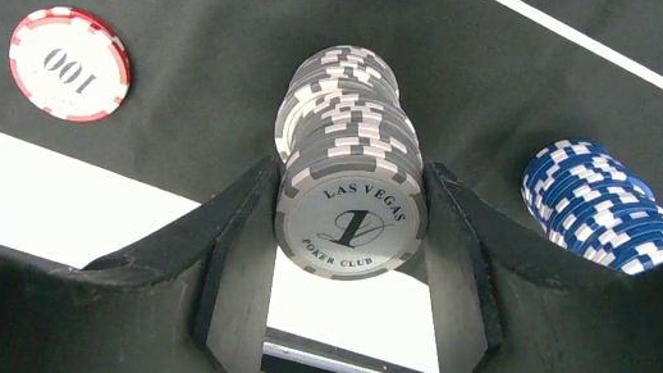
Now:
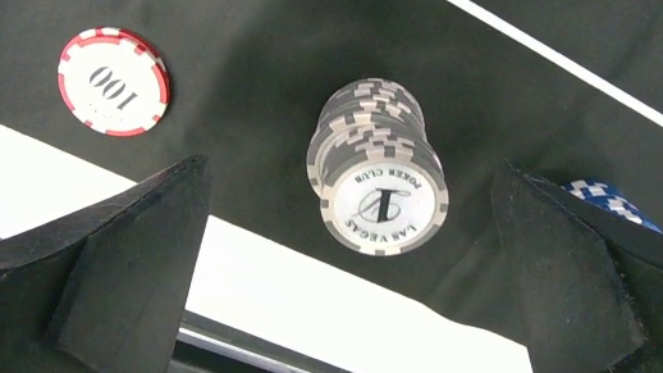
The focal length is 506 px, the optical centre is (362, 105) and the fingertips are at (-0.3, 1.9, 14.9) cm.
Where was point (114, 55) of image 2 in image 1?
[67, 36]
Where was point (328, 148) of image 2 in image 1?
[295, 118]
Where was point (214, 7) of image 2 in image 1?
out of view
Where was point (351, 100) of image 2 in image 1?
[317, 68]
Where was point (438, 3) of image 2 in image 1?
out of view
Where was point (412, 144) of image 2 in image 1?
[381, 110]
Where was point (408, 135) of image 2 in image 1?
[378, 99]
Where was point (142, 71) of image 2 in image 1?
[99, 51]
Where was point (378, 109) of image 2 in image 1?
[345, 75]
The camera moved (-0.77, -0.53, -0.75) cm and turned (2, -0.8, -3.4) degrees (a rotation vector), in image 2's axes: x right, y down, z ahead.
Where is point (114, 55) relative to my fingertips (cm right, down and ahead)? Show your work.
Match in image 1: (67, 36)
Lens distortion: small
Corrected for the turn = (67, 36) rotated by (-2, 0.8, 3.4) degrees = (82, 37)
Shift in x = 82 − 114 = -32 px
Pixels from centre = 82 − 362 = -280 px
Depth = (focal length × move right − pixels from centre × move ahead) ÷ shift = (506 × (-0.77) − (-280) × (-0.75)) ÷ (-32) = (-389.62 − 210) ÷ (-32) = -599.62 ÷ (-32) = 18.7 cm
Right of the camera = (x − centre x) × depth ÷ focal length = (114 − 362) × 18.7 ÷ 506 = -9.2 cm
Down from the camera = (y − centre y) × depth ÷ focal length = (55 − 105) × 18.7 ÷ 506 = -1.8 cm
Offset = (right, down, depth) − fingertips = (-9.2, -1.8, 18.7) − (-0.3, 1.9, 14.9) = (-8.9, -3.7, 3.8) cm
Is that point where the fingertips would close? no
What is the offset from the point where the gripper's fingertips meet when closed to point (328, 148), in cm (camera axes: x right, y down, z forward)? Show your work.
Match in image 1: (295, 118)
Lens distortion: small
Corrected for the turn = (295, 118) rotated by (-2, 0.8, 3.4) degrees = (301, 132)
Shift in x = 301 − 328 = -27 px
Pixels from centre = 301 − 362 = -61 px
Depth = (focal length × move right − pixels from centre × move ahead) ÷ shift = (506 × (-0.77) − (-61) × (-0.75)) ÷ (-27) = (-389.62 − 45.75) ÷ (-27) = -435.37 ÷ (-27) = 16.1 cm
Right of the camera = (x − centre x) × depth ÷ focal length = (328 − 362) × 16.1 ÷ 506 = -1.1 cm
Down from the camera = (y − centre y) × depth ÷ focal length = (148 − 105) × 16.1 ÷ 506 = 1.4 cm
Offset = (right, down, depth) − fingertips = (-1.1, 1.4, 16.1) − (-0.3, 1.9, 14.9) = (-0.8, -0.5, 1.2) cm
Is that point where the fingertips would close? maybe
